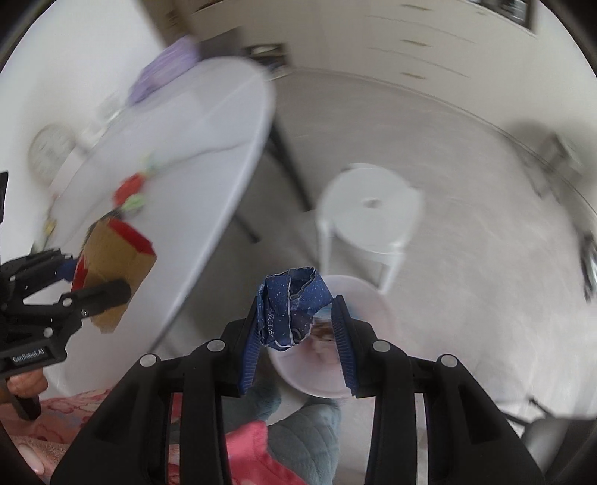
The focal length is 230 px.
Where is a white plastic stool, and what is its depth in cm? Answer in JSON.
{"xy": [368, 206], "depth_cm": 60.7}
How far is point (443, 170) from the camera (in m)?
1.079
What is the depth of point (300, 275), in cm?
12.1
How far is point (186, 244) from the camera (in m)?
0.288
